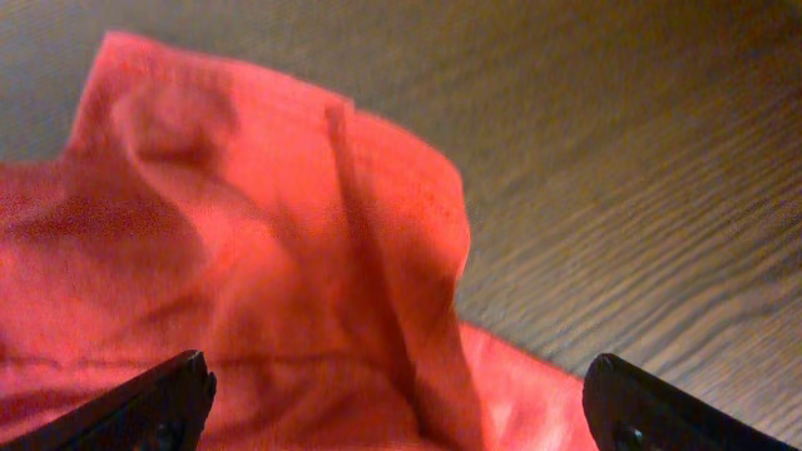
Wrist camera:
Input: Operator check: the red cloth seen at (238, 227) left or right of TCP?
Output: Left
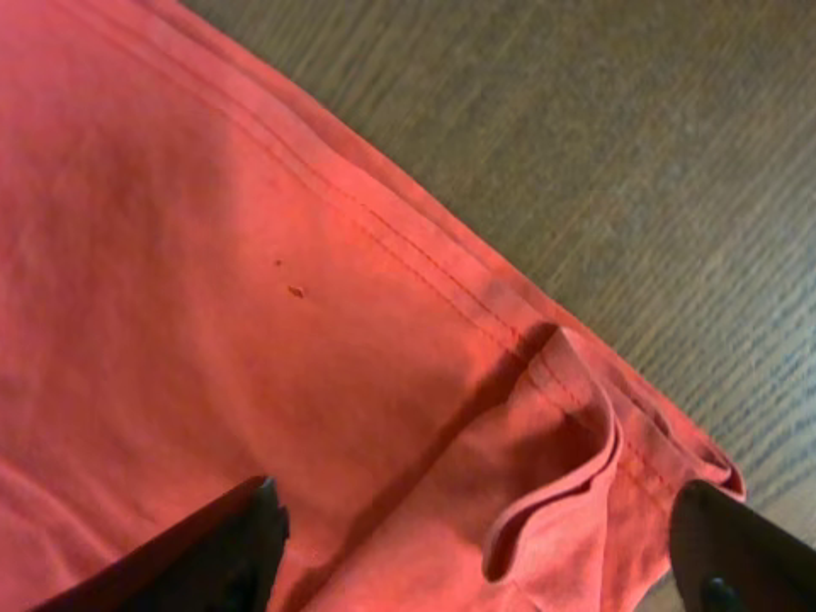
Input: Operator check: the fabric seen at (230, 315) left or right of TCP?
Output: Left
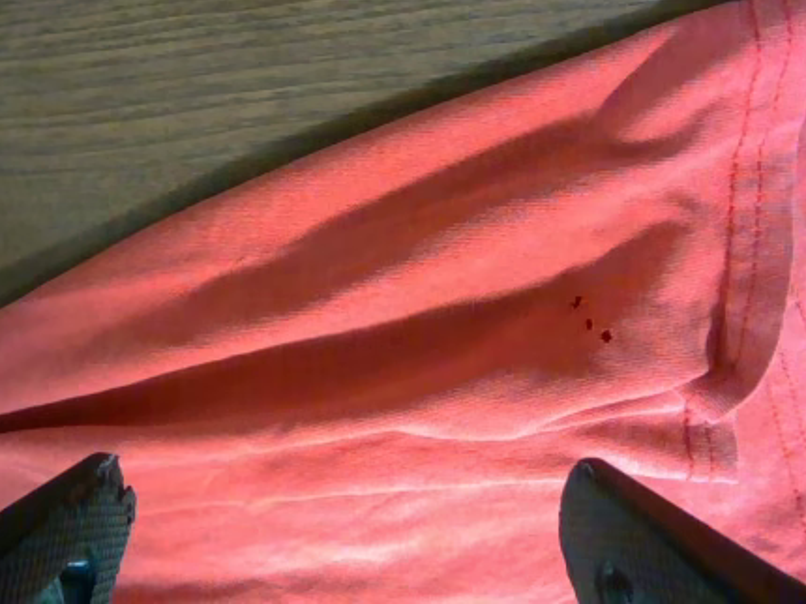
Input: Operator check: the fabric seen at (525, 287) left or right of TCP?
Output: Right
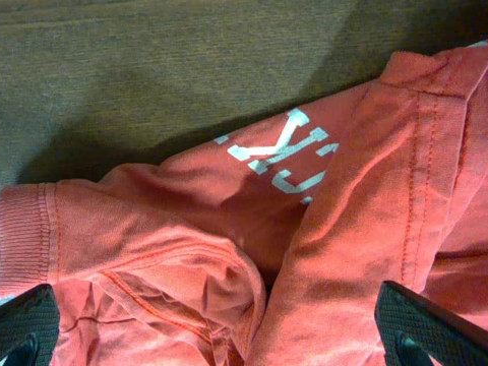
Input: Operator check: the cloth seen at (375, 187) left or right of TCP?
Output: Right
